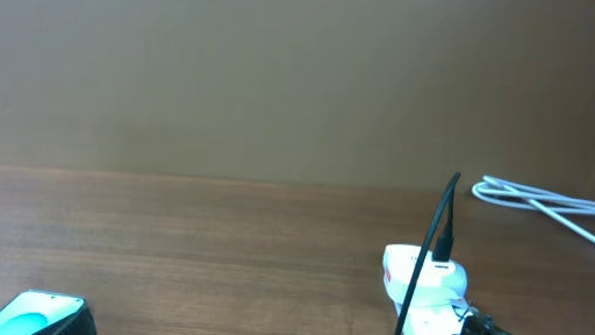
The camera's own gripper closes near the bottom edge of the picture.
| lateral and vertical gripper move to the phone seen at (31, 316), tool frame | 0.22 m left, then 0.16 m down |
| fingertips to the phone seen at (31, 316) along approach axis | 0.18 m |
